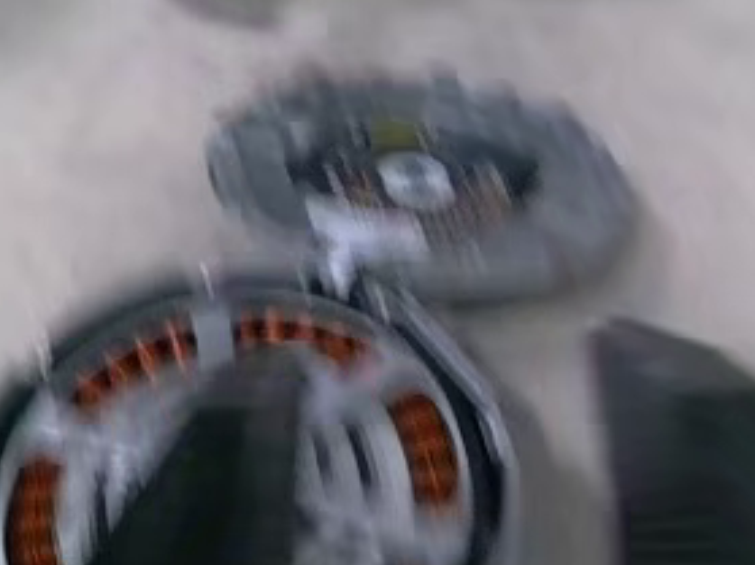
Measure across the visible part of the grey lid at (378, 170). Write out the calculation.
Real size ≈ 10.0 cm
Opposite edges: (219, 129), (627, 236)
Size in the image = √((627 - 219)² + (236 - 129)²) = 422 px
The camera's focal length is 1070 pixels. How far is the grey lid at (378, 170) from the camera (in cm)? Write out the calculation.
Depth = focal length × real size / size in the image = 1070 × 10.0 / 422 = 25.4 cm
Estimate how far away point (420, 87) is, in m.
0.27
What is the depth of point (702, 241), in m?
0.24
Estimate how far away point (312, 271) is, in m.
0.20
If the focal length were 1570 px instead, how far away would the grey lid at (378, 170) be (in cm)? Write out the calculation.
Depth = focal length × real size / size in the image = 1570 × 10.0 / 422 = 37.2 cm
